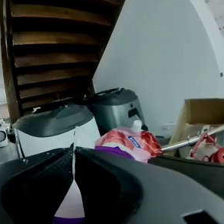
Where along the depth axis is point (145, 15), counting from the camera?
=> 101.8 centimeters
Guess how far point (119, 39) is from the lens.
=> 131.5 centimeters
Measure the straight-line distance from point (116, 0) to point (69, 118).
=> 145.8 centimeters
